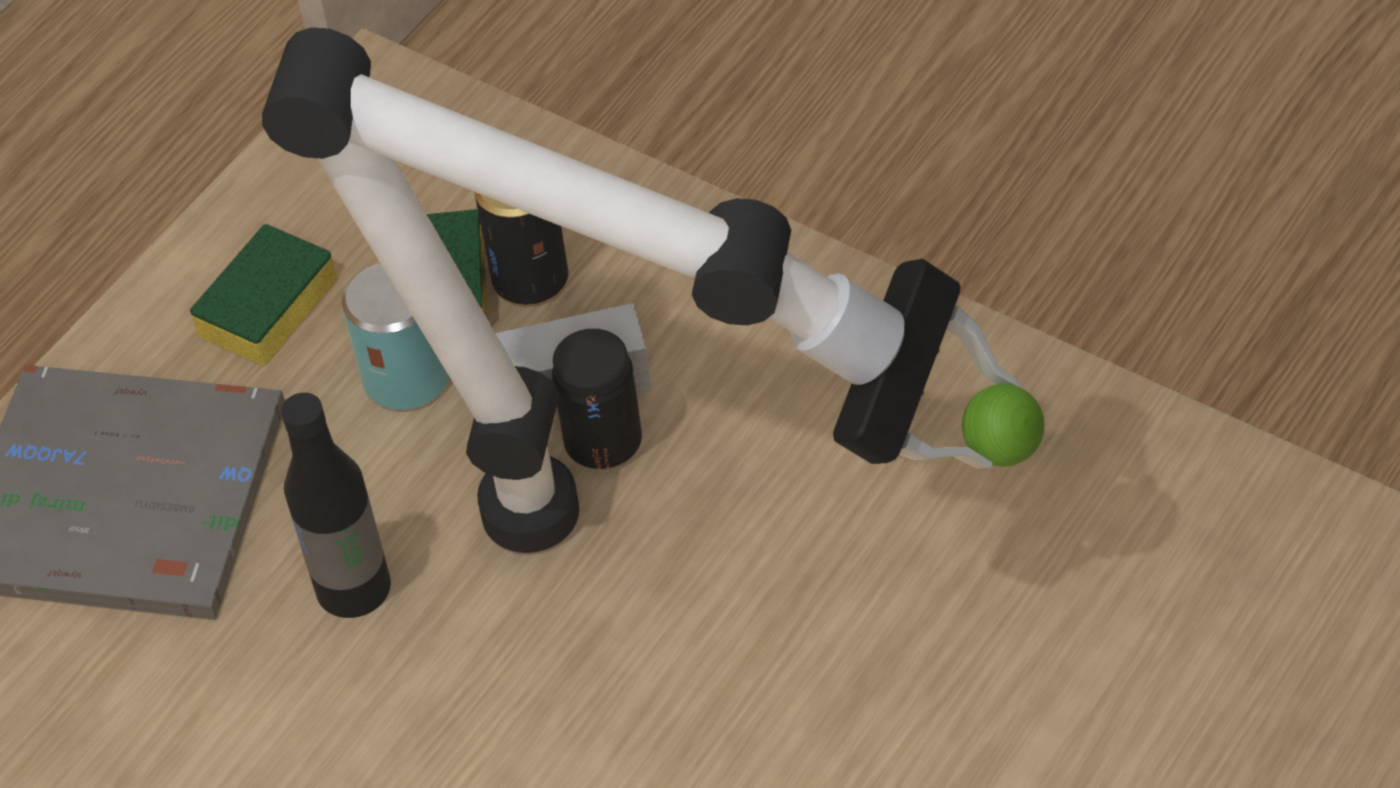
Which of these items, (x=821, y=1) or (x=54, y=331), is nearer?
(x=54, y=331)

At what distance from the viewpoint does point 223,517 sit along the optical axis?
2284 mm

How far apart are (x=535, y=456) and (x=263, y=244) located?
40.5 centimetres

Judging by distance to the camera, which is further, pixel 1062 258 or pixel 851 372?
pixel 1062 258

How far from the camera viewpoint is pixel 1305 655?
2164 millimetres

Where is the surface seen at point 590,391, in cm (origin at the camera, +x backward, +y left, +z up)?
(-223.0, 8.5, 0.2)

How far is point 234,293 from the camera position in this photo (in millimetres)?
2406

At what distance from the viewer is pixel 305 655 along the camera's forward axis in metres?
2.224

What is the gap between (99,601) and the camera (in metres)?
2.256

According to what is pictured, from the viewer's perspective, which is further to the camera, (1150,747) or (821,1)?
(821,1)

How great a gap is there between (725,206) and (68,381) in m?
0.685

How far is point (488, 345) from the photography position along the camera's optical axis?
2.109 m

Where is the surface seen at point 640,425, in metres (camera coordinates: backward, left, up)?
(-2.312, 0.048, -0.025)

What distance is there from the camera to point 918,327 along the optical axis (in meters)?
2.037

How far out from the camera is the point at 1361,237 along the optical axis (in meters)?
3.462

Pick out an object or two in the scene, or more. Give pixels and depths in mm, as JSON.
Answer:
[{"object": "bottle", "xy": [332, 515], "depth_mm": 2134}, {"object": "can", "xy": [389, 344], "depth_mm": 2290}]

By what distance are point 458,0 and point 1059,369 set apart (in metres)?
1.670

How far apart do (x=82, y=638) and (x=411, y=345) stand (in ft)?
1.134
